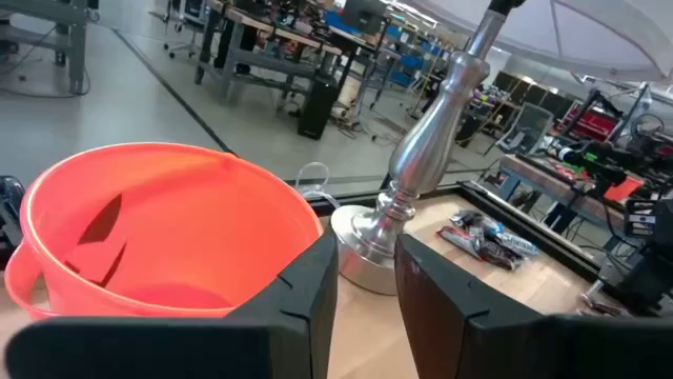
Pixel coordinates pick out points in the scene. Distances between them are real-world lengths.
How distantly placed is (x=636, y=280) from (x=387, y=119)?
4.524m

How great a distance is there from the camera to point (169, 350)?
1.38 inches

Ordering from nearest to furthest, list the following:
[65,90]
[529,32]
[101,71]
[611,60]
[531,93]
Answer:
[611,60]
[529,32]
[65,90]
[101,71]
[531,93]

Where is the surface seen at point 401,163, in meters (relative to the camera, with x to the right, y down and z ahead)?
(0.064, -0.030, 0.353)

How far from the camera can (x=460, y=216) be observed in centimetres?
63.2

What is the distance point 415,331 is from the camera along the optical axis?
0.278ft

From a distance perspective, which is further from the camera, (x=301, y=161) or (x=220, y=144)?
(x=301, y=161)

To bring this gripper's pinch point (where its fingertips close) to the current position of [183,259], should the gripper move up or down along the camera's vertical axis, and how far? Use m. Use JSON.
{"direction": "down", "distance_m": 0.034}

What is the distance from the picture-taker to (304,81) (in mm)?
4027

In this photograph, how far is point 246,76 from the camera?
3610mm

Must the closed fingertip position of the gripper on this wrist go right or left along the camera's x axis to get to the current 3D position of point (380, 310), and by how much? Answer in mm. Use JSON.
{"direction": "right", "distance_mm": 32}

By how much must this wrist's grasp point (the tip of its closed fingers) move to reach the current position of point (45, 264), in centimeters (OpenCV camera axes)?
(-11.9, 0.8, 1.6)

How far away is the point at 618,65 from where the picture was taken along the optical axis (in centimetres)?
28.1

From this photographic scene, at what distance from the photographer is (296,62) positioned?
3545mm

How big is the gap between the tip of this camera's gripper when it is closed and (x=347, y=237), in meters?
0.268

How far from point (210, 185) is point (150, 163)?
0.043 meters

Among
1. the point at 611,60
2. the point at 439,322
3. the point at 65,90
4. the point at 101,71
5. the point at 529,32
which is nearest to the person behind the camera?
the point at 439,322

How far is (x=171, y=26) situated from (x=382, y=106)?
3215mm

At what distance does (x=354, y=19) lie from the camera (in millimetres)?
3155

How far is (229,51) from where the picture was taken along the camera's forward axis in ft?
10.593

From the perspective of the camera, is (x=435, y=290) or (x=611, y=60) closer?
(x=435, y=290)

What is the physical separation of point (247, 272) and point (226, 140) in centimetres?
273.3

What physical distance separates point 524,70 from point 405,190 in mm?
4525

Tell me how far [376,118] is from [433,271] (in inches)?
196.16

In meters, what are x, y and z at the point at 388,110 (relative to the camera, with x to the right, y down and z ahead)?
(0.719, -1.189, 4.934)

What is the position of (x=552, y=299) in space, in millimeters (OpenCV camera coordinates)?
(314, 157, 495)

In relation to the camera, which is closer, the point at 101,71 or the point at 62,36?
the point at 62,36
